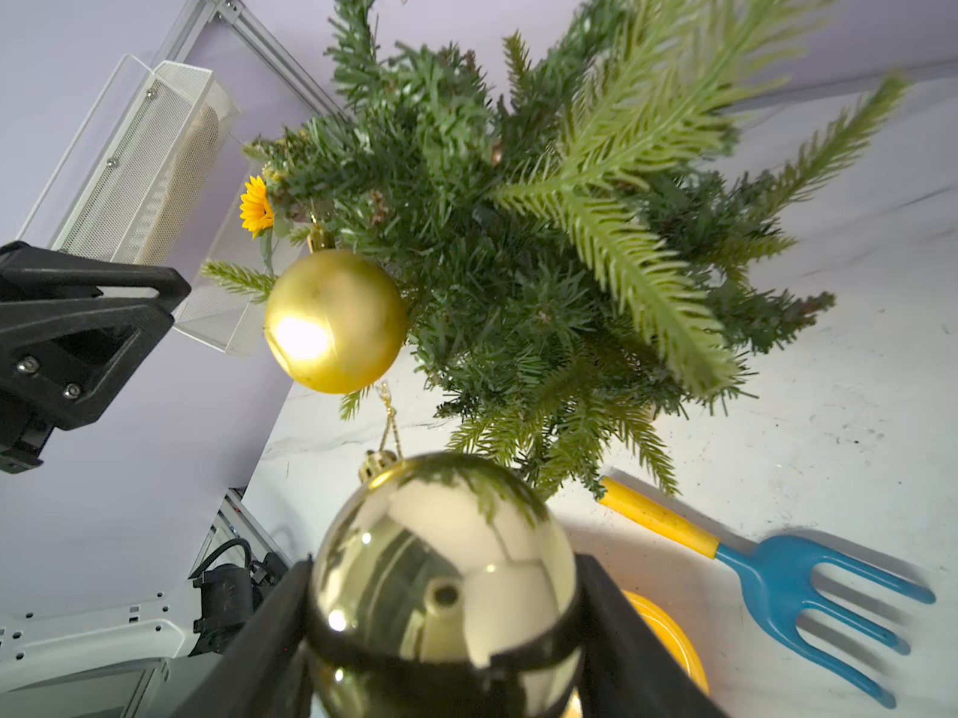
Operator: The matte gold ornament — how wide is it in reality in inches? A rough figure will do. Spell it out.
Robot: two inches
